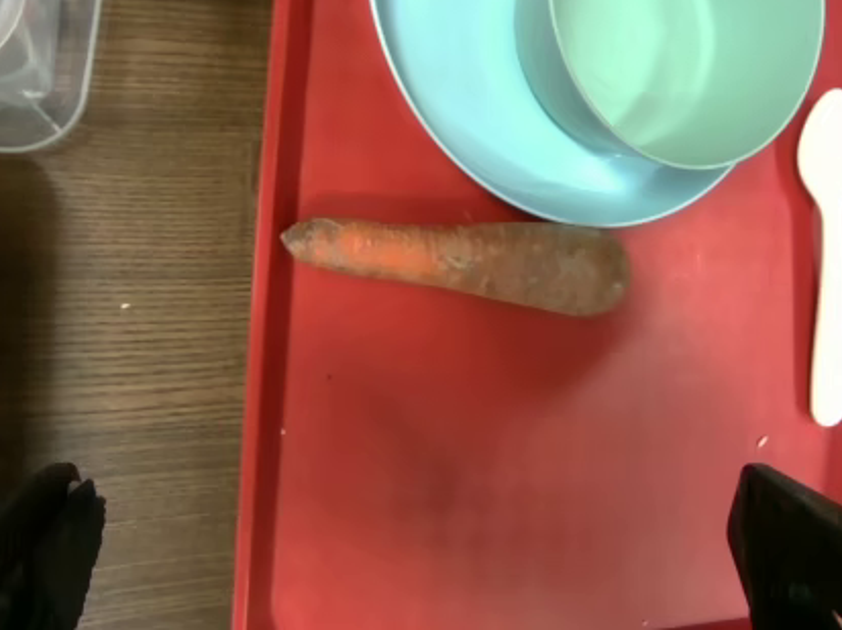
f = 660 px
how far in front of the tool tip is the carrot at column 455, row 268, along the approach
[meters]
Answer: About 0.141 m
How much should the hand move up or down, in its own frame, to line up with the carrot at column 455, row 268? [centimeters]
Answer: 3.3 cm down
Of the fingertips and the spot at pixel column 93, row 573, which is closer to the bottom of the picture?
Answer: The spot at pixel column 93, row 573
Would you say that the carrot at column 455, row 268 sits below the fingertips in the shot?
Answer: No
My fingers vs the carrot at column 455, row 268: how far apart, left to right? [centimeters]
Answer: 1.5 cm to the right
